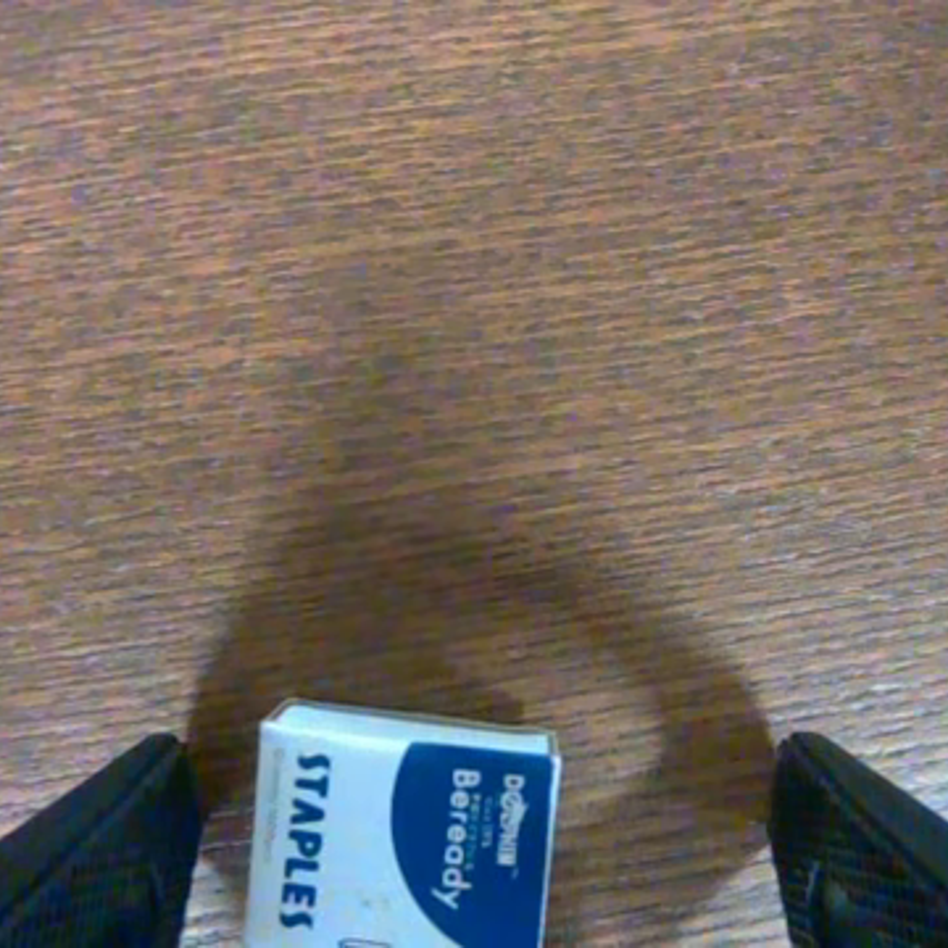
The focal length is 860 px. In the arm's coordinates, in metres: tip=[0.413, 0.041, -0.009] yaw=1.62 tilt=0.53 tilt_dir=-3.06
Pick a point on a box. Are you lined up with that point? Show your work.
Box: at (406, 799)
Where the gripper would land: (485, 778)
Error right in the image: about -0.008 m
Error up in the image: about 0.000 m
Image right, in the arm's axes = (cos(yaw), sin(yaw)) = (cos(1.62), sin(1.62)) = (-0.049, 0.999)
Image up, in the arm's axes = (-sin(yaw), cos(yaw)) = (-0.999, -0.049)
Move = error right * image right + error up * image up = -0.008 * (-0.049, 0.999) + 0.000 * (-0.999, -0.049) = (0.000, -0.008) m
Goal = tip + move = (0.413, 0.041) + (0.000, -0.008) = (0.413, 0.033) m
Length of the move = sqrt(0.000^2 + (-0.008)^2) = 0.008 m
Lined up (within 0.02 m)? 0.008 < 0.02, so yes
